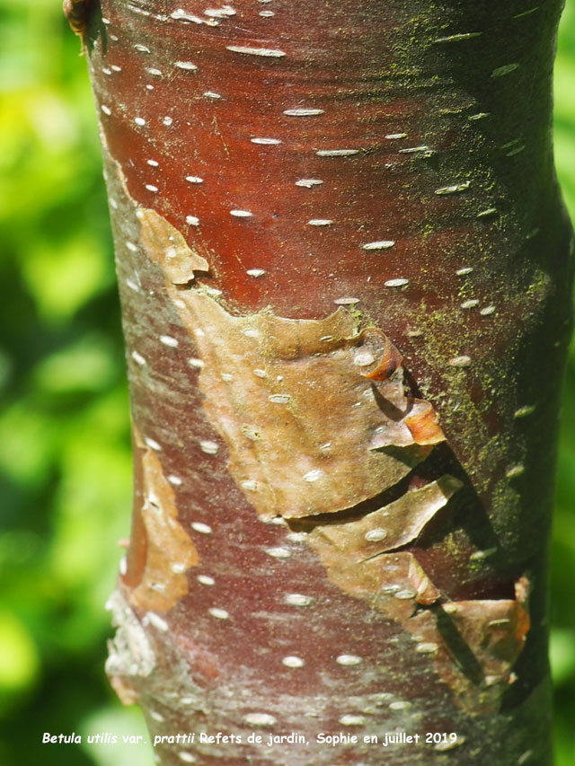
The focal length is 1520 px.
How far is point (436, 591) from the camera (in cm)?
33.7
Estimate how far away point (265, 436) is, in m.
0.327
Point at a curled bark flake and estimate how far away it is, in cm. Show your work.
Position in the image: (296, 409)
Edges: (180, 292), (379, 491)
Span in the image = √((379 - 180)² + (491 - 292)²) = 281 px
Physical span ≈ 6.0 cm
Distance = focal length · physical span / span in the image = 1520 · 6.0 / 281 = 32.5 cm
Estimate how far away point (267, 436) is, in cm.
32.7
